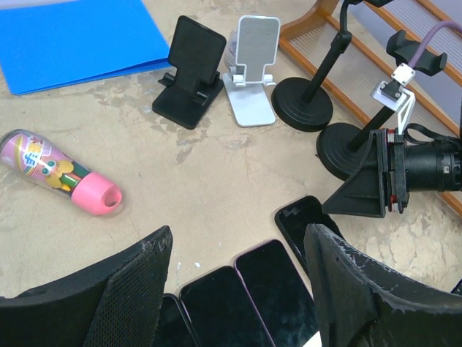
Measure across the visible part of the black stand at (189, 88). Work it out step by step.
Real size ≈ 13.7 cm
Edges: (179, 124), (208, 28)
Size in the image = √((208 − 179)² + (124 − 28)²) = 100 px
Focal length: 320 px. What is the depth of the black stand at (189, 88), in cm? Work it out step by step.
Depth = focal length × real size ÷ size in the image = 320 × 13.7 ÷ 100 = 43.8 cm
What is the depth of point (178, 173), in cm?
42.1
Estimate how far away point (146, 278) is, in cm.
11.0
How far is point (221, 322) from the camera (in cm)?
34.3
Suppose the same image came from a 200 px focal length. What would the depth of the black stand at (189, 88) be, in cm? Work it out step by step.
Depth = focal length × real size ÷ size in the image = 200 × 13.7 ÷ 100 = 27.4 cm
